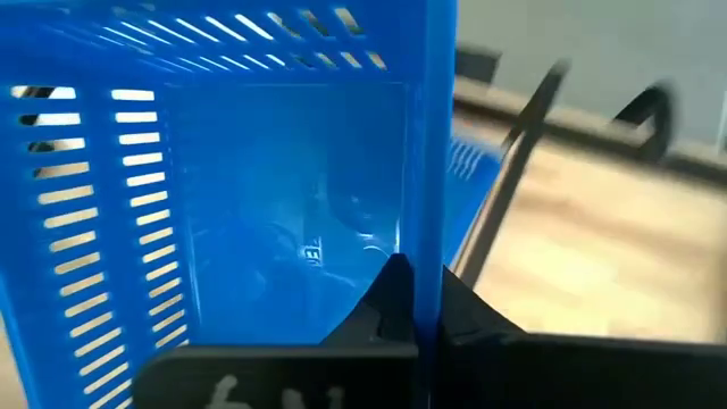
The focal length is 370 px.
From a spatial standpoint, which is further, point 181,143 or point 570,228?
point 570,228

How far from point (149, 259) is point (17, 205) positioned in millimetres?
61

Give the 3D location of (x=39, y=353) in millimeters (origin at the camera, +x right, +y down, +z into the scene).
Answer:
(-130, 58, 144)

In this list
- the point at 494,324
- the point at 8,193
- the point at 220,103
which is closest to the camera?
the point at 494,324

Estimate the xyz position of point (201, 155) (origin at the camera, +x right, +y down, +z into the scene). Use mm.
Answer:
(-86, -27, 189)

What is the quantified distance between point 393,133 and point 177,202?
12.1 cm

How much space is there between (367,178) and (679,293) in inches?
15.66

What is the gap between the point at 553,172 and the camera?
42.0cm

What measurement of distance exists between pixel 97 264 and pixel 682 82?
0.593 metres

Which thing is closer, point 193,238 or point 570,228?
point 193,238

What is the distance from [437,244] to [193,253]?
0.572 feet

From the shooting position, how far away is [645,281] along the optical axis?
38.5cm

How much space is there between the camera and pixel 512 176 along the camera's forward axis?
422mm

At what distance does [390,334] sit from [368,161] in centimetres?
12.2

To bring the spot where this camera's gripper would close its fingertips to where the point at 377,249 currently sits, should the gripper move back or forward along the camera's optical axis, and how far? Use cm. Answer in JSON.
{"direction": "forward", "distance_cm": 7.3}

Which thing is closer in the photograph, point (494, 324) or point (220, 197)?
point (494, 324)

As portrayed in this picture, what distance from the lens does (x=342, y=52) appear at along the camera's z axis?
0.136 metres

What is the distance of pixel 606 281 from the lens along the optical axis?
388mm

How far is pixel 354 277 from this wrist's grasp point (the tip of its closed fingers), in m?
0.082

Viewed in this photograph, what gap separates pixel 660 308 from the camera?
0.377 meters

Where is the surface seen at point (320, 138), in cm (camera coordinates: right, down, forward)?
(-2.3, -3.3, 17.6)

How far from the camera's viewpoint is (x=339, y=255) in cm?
18.6

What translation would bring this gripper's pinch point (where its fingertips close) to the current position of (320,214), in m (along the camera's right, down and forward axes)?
(-0.034, -0.015, 0.075)

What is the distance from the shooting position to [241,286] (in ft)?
0.657

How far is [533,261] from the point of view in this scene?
0.400 meters

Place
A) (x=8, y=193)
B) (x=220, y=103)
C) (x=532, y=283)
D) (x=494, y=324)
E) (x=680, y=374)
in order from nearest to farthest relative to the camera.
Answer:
1. (x=680, y=374)
2. (x=494, y=324)
3. (x=8, y=193)
4. (x=220, y=103)
5. (x=532, y=283)

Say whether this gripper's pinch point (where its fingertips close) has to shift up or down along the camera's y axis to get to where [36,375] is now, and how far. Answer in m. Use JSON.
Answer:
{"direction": "down", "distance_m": 0.048}
